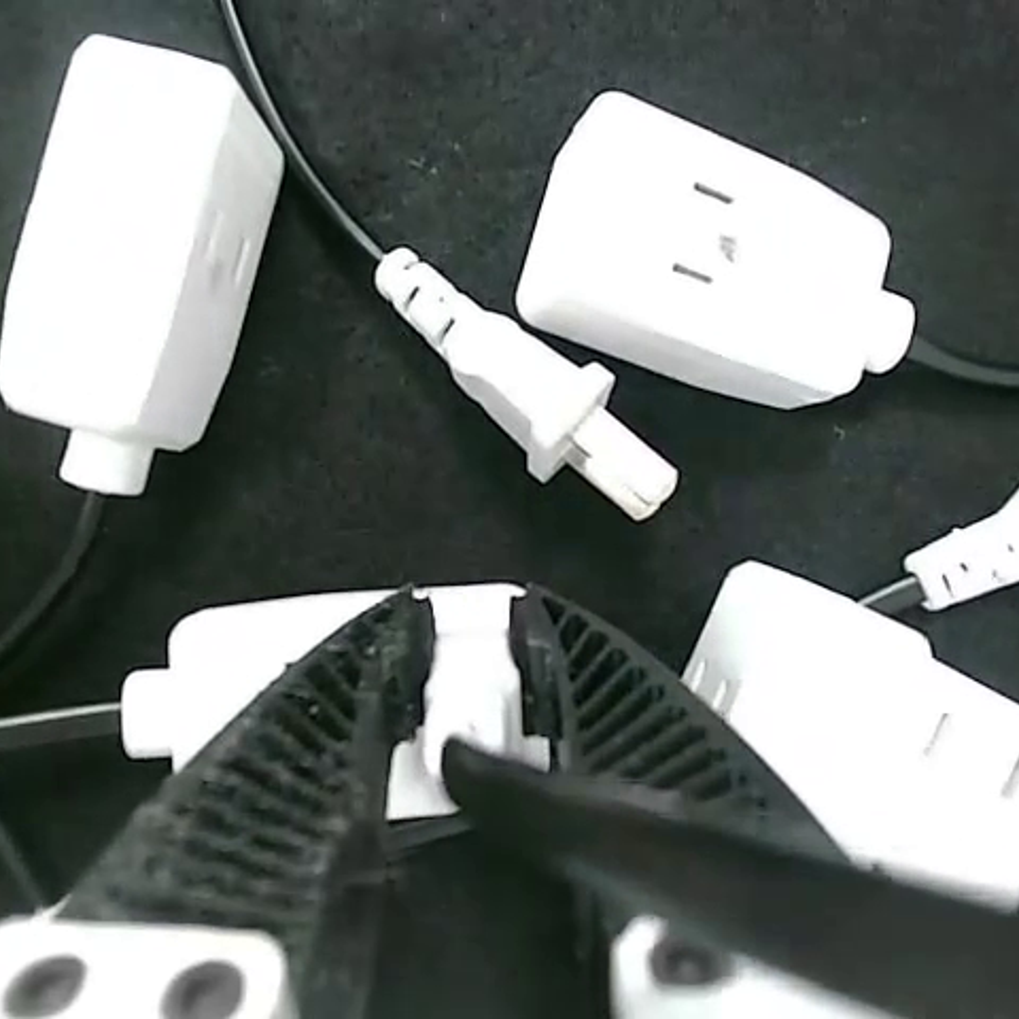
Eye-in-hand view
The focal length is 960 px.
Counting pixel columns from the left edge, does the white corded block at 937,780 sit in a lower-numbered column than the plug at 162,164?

no

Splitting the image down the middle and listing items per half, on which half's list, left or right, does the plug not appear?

right

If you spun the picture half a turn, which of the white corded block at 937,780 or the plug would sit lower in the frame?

the plug

